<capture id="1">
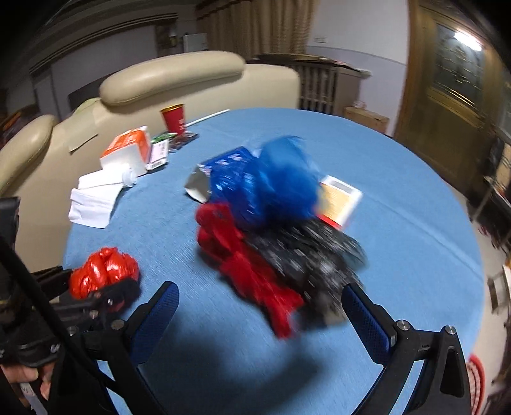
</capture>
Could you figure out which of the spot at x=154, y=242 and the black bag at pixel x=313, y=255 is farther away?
The spot at x=154, y=242
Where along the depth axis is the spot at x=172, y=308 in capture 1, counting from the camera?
~95 millimetres
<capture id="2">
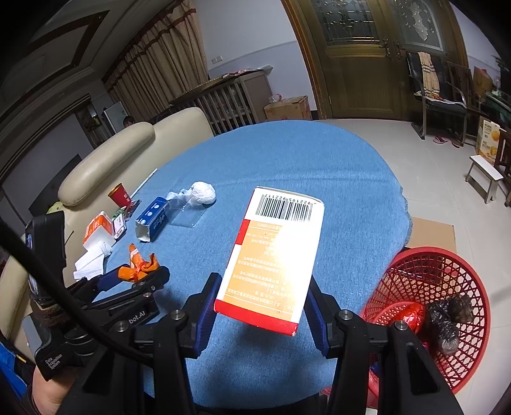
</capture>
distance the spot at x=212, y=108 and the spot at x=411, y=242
~2307 millimetres
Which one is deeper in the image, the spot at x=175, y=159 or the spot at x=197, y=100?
The spot at x=197, y=100
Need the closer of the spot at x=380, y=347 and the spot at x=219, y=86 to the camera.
The spot at x=380, y=347
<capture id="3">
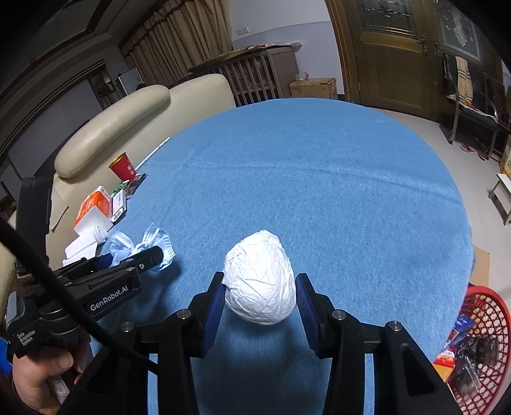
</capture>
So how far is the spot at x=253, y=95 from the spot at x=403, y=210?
~2132 millimetres
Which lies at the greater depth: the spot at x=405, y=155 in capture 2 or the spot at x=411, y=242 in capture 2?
The spot at x=405, y=155 in capture 2
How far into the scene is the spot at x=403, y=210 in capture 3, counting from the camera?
~187 millimetres
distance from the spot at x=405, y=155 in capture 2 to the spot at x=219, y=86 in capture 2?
~1924 millimetres
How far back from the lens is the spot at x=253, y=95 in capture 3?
~1798 millimetres
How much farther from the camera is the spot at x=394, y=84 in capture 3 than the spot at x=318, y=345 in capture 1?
1220 millimetres
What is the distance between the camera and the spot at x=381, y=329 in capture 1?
~61 millimetres
